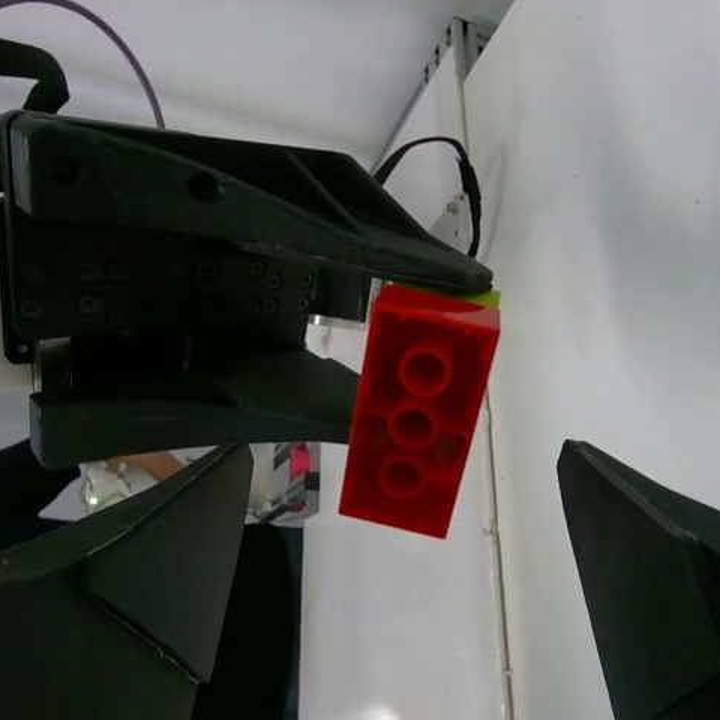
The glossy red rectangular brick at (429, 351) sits 3 cm from the gripper's fingertips.
